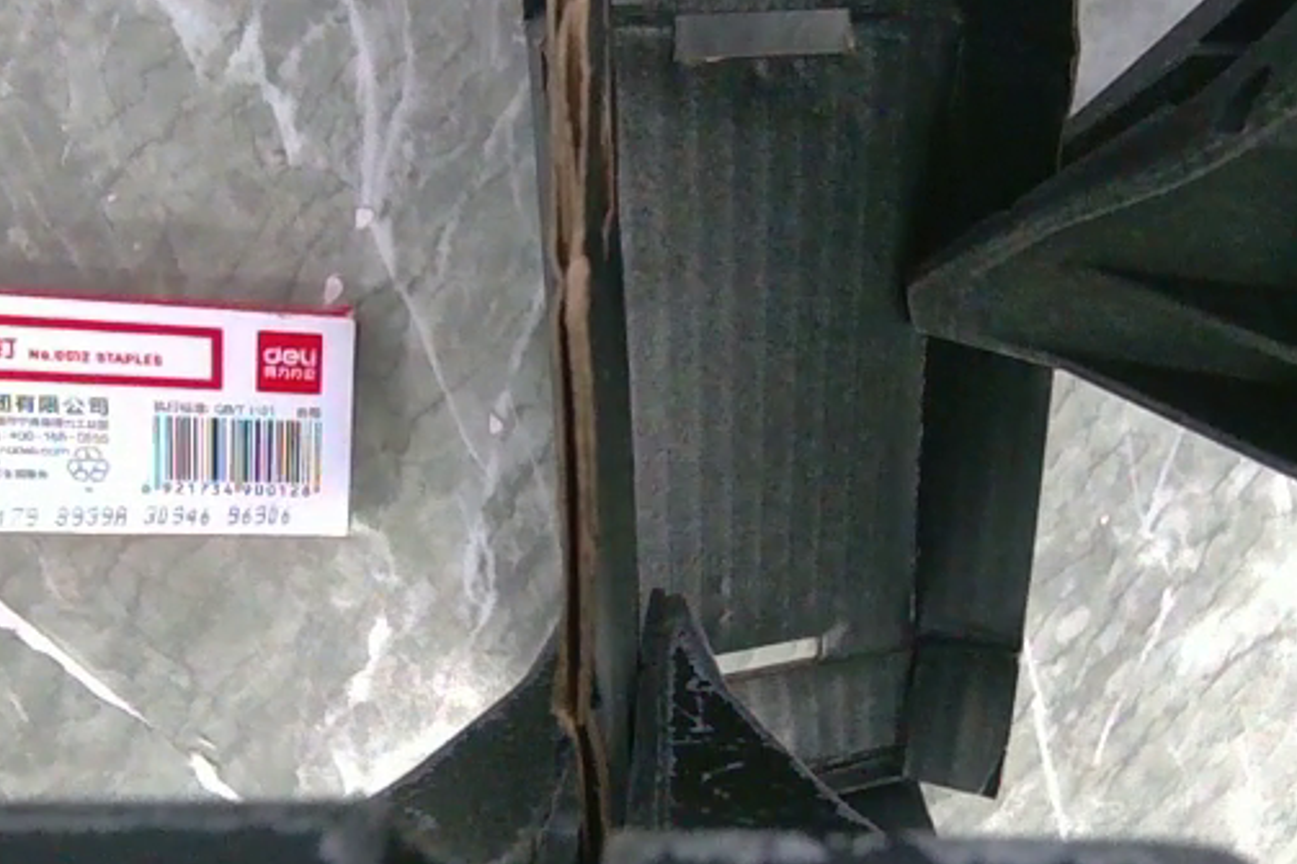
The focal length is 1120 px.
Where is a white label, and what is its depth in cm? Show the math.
Pixel: (81, 416)
Opposite edges: (107, 531), (113, 299)
Apparent size = √((113 − 107)² + (531 − 299)²) = 232 px
Real size ≈ 3.7 cm
Depth = focal length × real size / apparent size = 1120 × 3.7 / 232 = 17.9 cm
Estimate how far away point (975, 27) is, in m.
0.189
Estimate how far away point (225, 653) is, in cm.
20.3
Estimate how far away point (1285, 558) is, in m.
0.270
